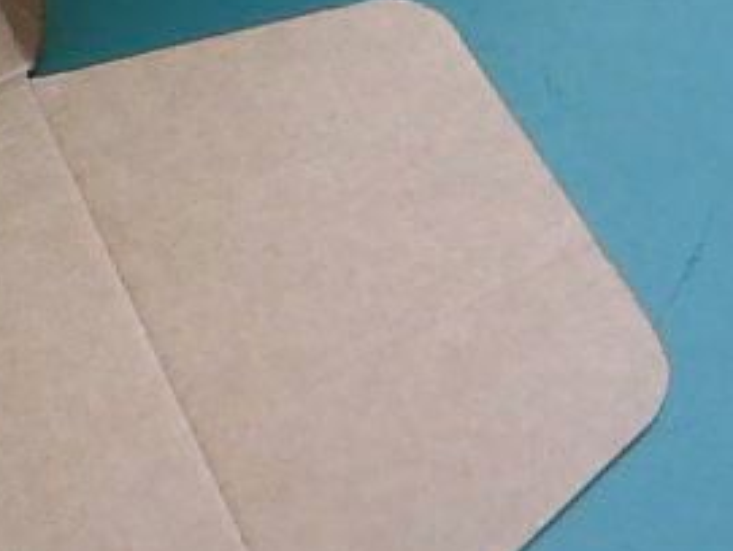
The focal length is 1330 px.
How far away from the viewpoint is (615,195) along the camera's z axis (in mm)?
310

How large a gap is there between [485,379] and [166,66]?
11.4 cm

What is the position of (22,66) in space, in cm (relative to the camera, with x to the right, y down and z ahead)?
(-8.8, -5.4, 33.9)

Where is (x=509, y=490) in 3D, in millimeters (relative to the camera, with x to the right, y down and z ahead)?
(29, 44, 278)

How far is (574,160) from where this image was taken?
1.033 feet

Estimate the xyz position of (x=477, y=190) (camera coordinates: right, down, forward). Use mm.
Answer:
(25, -19, 311)

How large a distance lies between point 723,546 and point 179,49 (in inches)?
6.75

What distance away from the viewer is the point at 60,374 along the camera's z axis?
30.2 cm

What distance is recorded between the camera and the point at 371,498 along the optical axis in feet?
0.922

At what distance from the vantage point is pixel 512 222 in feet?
1.006

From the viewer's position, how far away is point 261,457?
0.945 feet

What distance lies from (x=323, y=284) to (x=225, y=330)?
0.024 m

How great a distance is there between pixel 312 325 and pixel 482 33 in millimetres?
86

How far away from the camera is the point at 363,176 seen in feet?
1.034

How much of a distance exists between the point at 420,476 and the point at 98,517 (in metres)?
0.071

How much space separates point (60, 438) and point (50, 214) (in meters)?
0.058

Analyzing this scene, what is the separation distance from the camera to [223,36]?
336 millimetres

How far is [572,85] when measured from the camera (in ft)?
1.062
